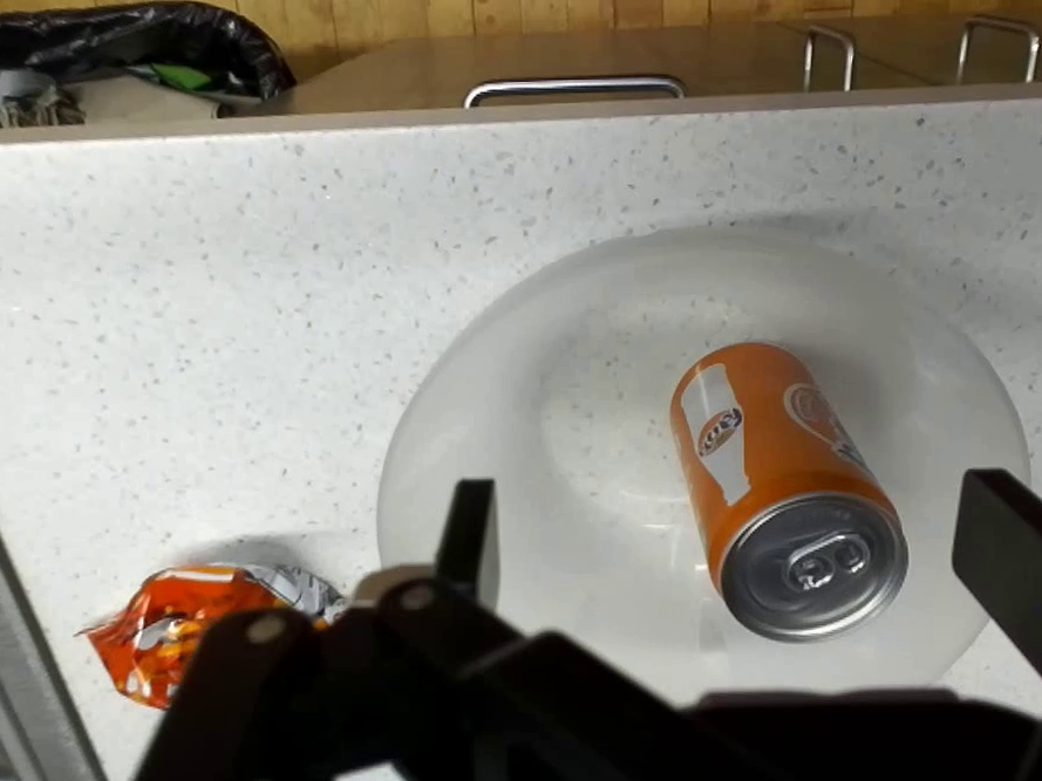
the can at (x=764, y=434) camera distance - 26.2 cm.
true width of the can at (x=764, y=434) - 5.5 cm.
the black-bagged bin at (x=231, y=48) range from camera - 64.4 cm.
straight-line distance the black-bagged bin at (x=231, y=48) to the can at (x=764, y=434) - 56.8 cm.
